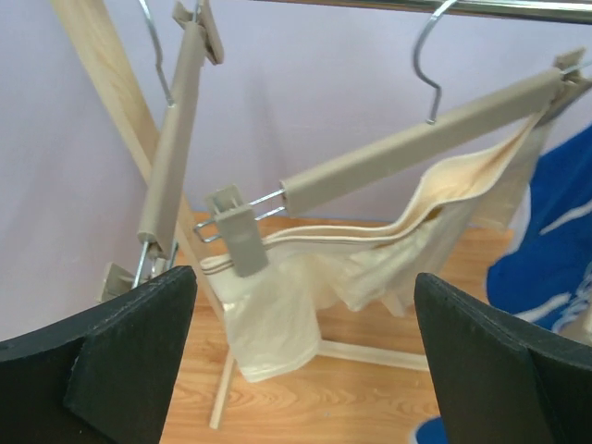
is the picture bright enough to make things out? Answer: yes, it's brightly and evenly lit, though a little soft.
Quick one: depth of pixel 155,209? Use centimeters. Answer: ~19.6 centimetres
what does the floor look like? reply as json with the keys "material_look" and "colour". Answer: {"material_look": "wood", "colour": "light brown"}
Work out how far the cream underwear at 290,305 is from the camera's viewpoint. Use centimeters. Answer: ~32.0 centimetres
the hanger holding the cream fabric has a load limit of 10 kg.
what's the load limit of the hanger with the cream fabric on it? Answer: its load limit is 10 kg.
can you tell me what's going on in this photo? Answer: two dark gripper fingers are in front of hangers with grey clips on a metal rail, one of them holding a piece of cream fabric, with some blue fabric off to the right.
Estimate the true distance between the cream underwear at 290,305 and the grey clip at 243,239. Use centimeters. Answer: ~10.2 centimetres
